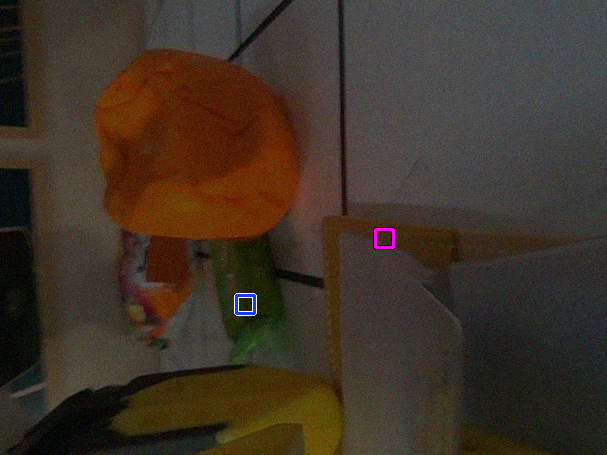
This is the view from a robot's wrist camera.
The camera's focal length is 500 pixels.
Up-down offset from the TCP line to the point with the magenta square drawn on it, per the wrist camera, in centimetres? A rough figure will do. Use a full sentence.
In the gripper frame, the vertical correction needed to align with the point with the magenta square drawn on it is 2 centimetres up.

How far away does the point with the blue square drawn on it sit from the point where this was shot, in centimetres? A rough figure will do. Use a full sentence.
Looking through the camera, the point with the blue square drawn on it is about 19 centimetres away.

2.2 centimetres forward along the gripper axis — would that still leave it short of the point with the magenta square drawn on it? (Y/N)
Y

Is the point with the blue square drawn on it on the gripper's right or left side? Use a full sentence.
In this image, the point with the blue square drawn on it sits on the gripper's left.

